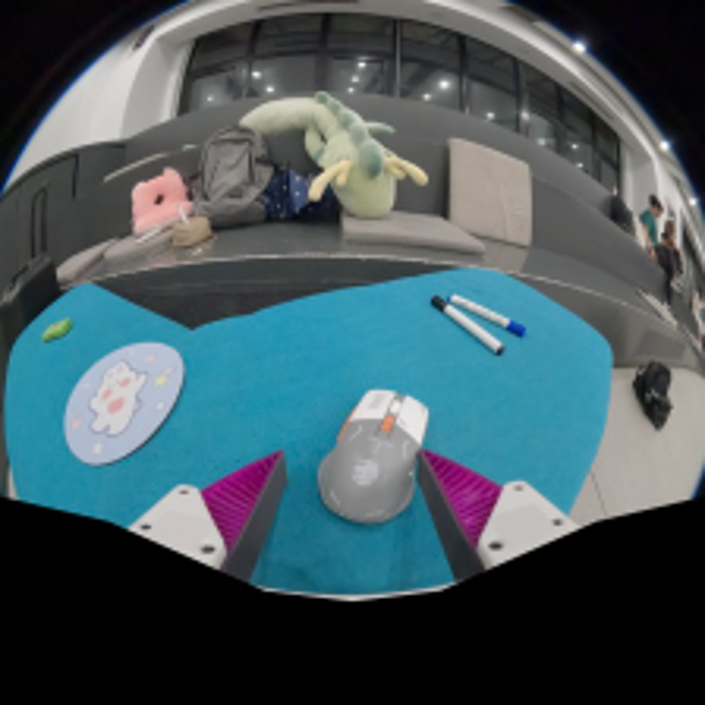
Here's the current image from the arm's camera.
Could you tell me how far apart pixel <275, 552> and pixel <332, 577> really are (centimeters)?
4.1 centimeters or so.
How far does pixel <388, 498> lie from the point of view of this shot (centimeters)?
Roughly 14.7 centimeters from the viewpoint.
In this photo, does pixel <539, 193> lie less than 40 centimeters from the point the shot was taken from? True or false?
False
